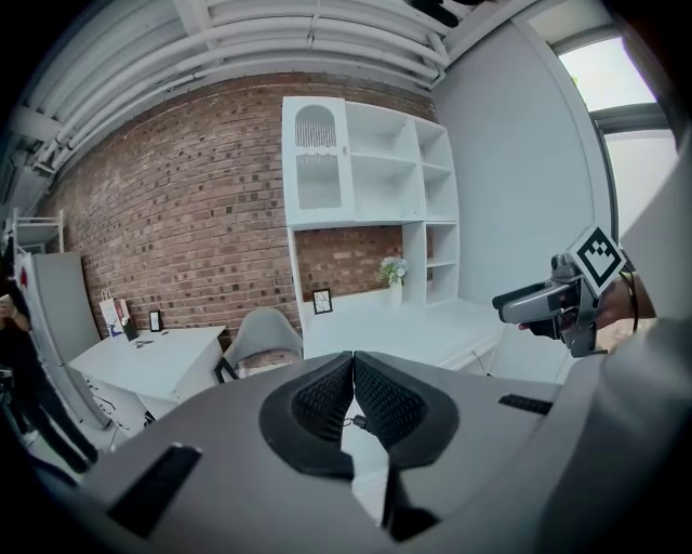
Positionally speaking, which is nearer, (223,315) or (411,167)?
(411,167)

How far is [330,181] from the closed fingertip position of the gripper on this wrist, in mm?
710

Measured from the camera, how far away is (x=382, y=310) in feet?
3.106

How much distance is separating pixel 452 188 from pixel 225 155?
1.427 m

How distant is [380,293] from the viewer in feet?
3.519

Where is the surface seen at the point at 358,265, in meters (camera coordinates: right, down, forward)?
(0.053, -0.060, 1.081)

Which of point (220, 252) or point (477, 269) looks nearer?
point (220, 252)

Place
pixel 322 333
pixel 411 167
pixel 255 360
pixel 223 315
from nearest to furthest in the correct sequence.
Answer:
pixel 322 333 < pixel 411 167 < pixel 223 315 < pixel 255 360

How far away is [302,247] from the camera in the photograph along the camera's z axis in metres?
0.956

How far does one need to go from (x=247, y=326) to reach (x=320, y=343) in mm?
546

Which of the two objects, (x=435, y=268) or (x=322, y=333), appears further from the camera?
(x=435, y=268)

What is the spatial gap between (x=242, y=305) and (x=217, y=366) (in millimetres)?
384

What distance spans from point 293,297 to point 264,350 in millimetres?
394

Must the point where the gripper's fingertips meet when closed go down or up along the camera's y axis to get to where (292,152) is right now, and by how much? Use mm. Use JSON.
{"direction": "up", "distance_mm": 572}

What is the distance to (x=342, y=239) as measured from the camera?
3.348 ft

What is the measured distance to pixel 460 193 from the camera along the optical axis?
1025mm

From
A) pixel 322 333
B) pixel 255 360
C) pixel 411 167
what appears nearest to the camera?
pixel 322 333

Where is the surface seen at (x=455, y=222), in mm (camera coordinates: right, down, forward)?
(658, -327, 896)

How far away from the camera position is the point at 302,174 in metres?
0.610

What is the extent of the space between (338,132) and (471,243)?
41.76 inches

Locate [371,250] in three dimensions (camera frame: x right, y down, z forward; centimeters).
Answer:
(14.2, -16.3, 109.0)

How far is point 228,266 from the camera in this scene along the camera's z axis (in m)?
0.847

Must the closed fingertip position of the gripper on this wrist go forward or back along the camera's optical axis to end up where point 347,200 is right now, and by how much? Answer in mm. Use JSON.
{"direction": "forward", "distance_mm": 567}

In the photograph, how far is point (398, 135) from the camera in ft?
2.732

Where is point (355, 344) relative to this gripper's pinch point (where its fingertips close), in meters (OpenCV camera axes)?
(0.011, 0.231, 0.523)

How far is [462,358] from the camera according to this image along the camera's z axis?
1.919 ft

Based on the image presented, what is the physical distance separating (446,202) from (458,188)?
0.956 feet
